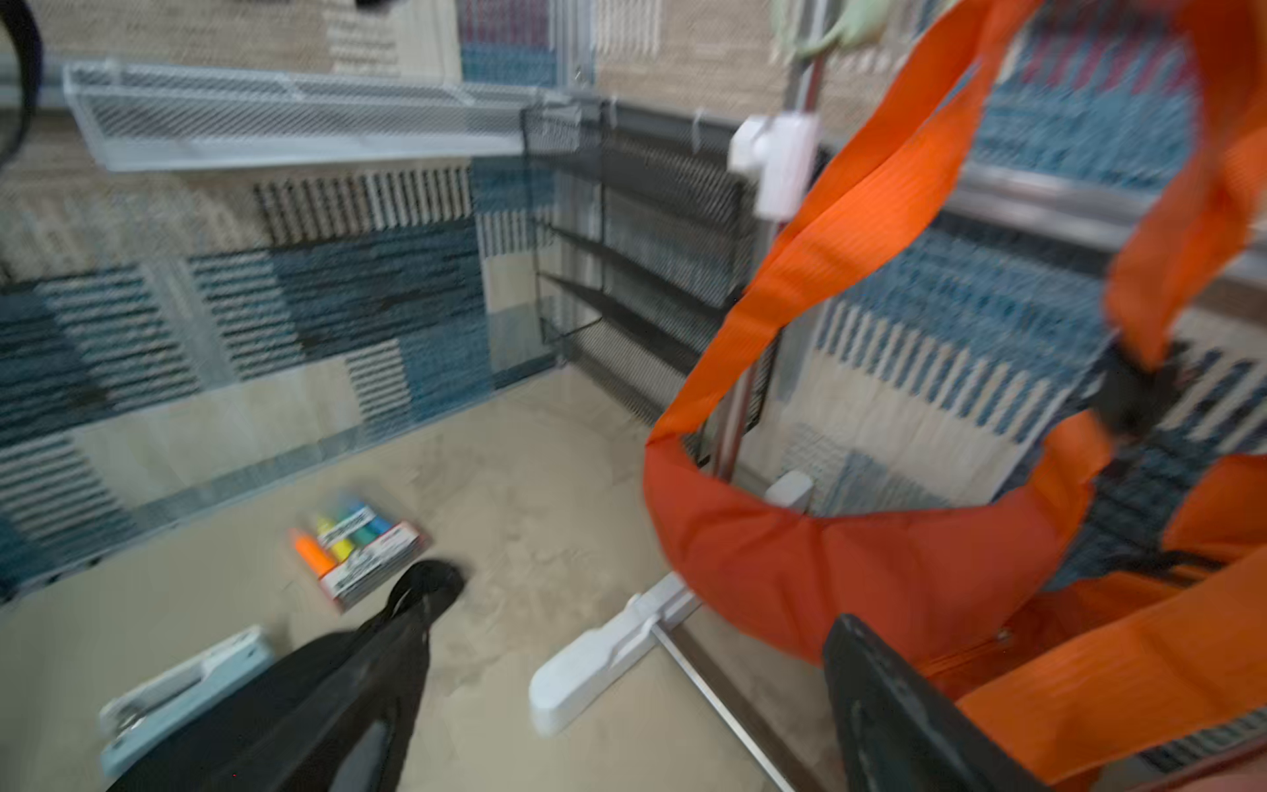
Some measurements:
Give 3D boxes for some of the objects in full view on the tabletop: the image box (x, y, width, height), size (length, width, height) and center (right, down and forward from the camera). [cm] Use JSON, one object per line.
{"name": "highlighter pack", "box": [291, 493, 139, 117], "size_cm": [12.3, 9.3, 1.9], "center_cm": [-29.8, 14.8, 47.8]}

